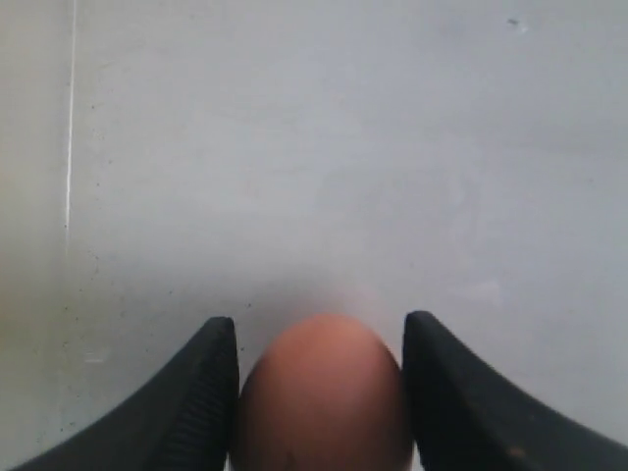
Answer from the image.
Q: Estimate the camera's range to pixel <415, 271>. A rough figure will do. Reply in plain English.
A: Pixel <415, 271> has a depth from the camera of 14 centimetres.
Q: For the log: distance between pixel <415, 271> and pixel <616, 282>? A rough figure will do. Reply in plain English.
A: The actual distance between pixel <415, 271> and pixel <616, 282> is close to 5 centimetres.
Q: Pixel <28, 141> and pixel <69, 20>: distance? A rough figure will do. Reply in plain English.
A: A straight line from pixel <28, 141> to pixel <69, 20> would be 4 centimetres long.
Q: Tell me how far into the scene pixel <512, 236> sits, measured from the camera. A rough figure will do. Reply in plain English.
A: The picture puts pixel <512, 236> at a depth of 13 centimetres.
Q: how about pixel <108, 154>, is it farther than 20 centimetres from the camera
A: No.
